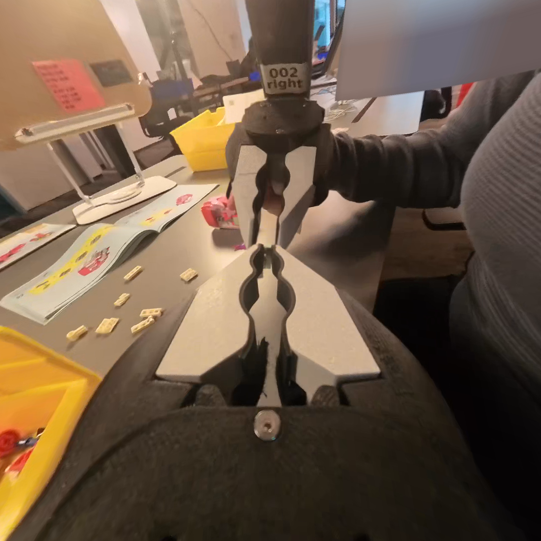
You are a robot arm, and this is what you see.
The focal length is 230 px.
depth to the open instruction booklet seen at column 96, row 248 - 35.6 centimetres
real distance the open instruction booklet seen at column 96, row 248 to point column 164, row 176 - 37.4 centimetres
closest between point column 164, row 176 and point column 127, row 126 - point column 164, row 176
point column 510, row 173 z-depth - 15.3 centimetres
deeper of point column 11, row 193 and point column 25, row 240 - point column 11, row 193
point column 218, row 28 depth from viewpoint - 421.6 centimetres
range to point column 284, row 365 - 18.0 centimetres
